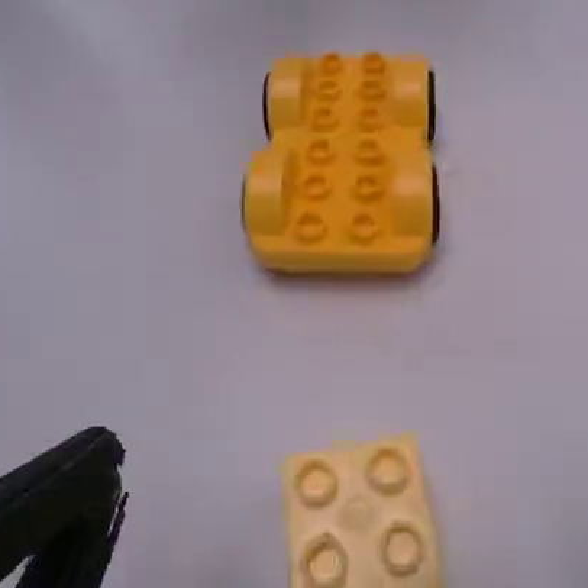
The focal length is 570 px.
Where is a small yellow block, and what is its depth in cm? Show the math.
Position in the image: (365, 520)
Edge pixels: (285, 519), (431, 512)
Span in pixels = sqrt((431 - 285)^2 + (519 - 512)^2) = 146 px
True span ≈ 3.2 cm
Depth = focal length * true span / span in pixels = 570 * 3.2 / 146 = 12.5 cm
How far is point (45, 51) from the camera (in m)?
0.262
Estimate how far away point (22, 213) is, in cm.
20.2
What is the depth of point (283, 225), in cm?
16.9
